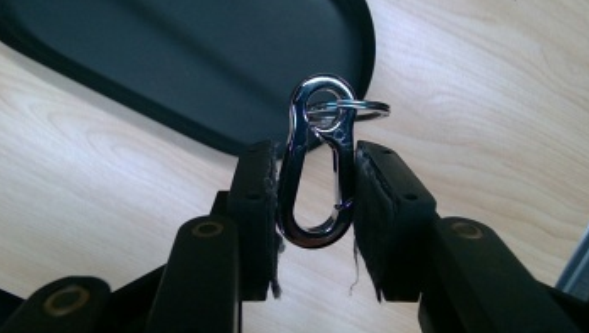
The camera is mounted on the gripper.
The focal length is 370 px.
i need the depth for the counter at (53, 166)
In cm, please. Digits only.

27.1

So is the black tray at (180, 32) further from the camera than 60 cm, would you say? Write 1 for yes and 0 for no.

0

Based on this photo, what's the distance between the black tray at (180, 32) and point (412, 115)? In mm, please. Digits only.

188

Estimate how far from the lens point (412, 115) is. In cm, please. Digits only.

29.2

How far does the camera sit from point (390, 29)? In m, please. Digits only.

0.282

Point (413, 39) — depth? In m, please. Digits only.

0.285

